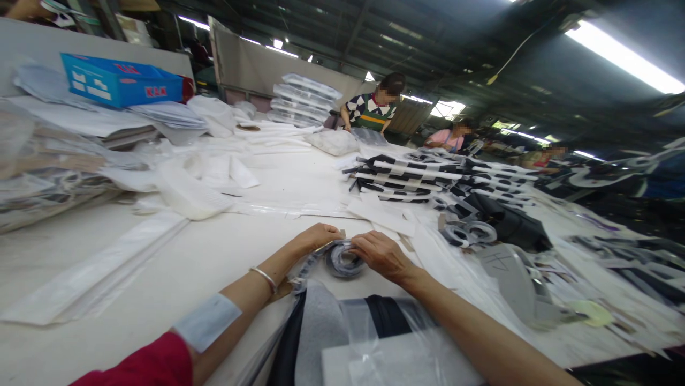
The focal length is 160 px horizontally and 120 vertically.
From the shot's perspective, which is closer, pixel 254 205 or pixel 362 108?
pixel 254 205

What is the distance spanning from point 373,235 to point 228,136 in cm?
85.9

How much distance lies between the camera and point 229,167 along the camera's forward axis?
0.542 metres

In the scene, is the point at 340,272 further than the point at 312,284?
Yes

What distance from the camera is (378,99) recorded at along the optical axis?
1380 mm

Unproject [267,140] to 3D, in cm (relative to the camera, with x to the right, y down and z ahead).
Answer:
(-35.6, -31.1, 83.7)

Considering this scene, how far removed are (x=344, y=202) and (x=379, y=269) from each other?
0.291 metres

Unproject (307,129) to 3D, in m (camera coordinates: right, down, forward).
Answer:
(-0.200, -0.490, 1.075)

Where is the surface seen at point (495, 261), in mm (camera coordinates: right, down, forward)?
(457, 289, 475)

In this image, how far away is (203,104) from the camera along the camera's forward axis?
713 mm

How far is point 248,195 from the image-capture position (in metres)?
0.486

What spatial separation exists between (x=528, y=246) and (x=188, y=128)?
135.7 centimetres

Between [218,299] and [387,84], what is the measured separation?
152.5 centimetres

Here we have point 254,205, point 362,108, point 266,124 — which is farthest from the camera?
point 362,108

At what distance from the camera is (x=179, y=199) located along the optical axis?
0.359 m

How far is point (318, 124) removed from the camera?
114.6 centimetres

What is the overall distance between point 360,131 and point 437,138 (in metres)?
1.132

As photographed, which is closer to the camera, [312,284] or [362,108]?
[312,284]

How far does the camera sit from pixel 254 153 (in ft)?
2.188

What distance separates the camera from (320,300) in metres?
0.253

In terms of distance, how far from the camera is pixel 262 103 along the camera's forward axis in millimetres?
1808

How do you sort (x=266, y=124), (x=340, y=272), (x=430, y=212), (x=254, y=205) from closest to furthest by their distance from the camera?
1. (x=340, y=272)
2. (x=254, y=205)
3. (x=430, y=212)
4. (x=266, y=124)

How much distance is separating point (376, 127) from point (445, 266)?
145.6 centimetres
